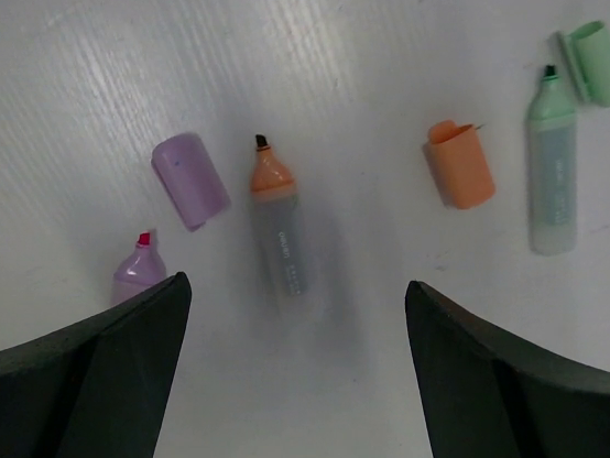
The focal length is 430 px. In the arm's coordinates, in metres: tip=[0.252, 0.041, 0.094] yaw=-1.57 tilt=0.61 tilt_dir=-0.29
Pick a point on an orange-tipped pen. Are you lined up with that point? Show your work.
Orange-tipped pen: pixel (281, 246)
Going straight down, the gripper lands at: (276, 230)
Gap right in the image: about 0.002 m
Gap up in the image: about -0.009 m
Image right, in the arm's axes = (cos(yaw), sin(yaw)) = (cos(-1.57), sin(-1.57)) = (0.001, -1.000)
Image up, in the arm's axes = (-sin(yaw), cos(yaw)) = (1.000, 0.001)
Move = gap right * image right + gap up * image up = 0.002 * (0.001, -1.000) + (-0.009) * (1.000, 0.001) = (-0.009, -0.002) m
New position = tip + move = (0.252, 0.041) + (-0.009, -0.002) = (0.243, 0.039) m
Distance to move = sqrt((-0.009)^2 + (-0.002)^2) = 0.009 m
Lined up (within 0.02 m)? 0.009 < 0.02, so yes
